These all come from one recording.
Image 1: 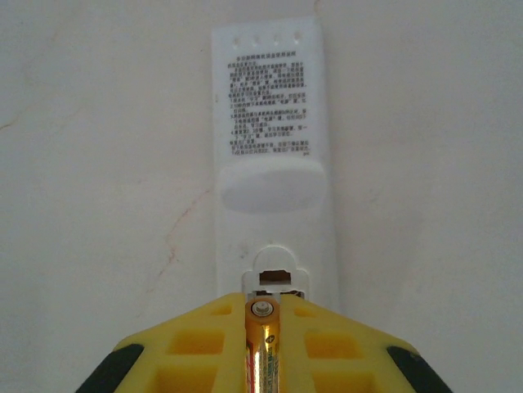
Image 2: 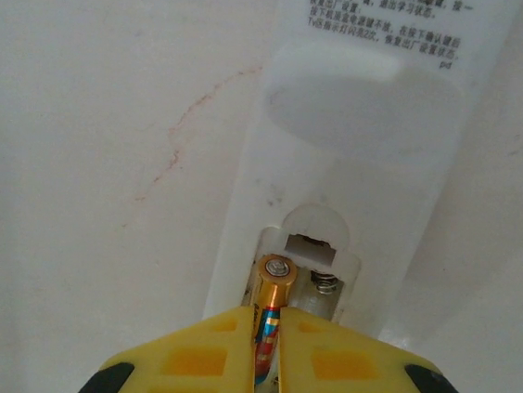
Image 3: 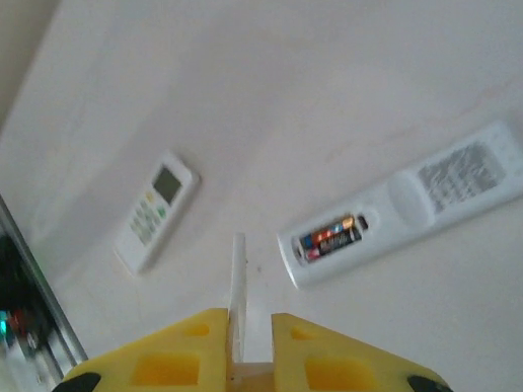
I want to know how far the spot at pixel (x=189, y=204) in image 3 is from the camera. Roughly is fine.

Its depth is about 16 in.

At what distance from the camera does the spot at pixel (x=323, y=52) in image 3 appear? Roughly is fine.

Estimated at 14 in.

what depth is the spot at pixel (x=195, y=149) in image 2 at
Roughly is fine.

That's 4 in.

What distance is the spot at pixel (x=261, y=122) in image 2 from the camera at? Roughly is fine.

It's about 3 in away.

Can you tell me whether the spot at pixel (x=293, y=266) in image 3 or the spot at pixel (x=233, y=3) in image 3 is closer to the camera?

It's the spot at pixel (x=293, y=266) in image 3.

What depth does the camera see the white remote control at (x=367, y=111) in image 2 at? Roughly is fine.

Around 3 in.

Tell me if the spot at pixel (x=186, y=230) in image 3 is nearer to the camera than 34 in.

Yes

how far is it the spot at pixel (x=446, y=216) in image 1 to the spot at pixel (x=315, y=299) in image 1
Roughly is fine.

About 3 in, straight-line.

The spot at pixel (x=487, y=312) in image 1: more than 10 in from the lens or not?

No

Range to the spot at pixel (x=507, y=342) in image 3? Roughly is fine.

Around 10 in.

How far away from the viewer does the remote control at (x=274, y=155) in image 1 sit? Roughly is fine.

That's 5 in.

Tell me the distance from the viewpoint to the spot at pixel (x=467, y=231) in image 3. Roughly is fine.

11 in from the camera.

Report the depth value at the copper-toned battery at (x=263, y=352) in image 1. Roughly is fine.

I'd say 3 in.

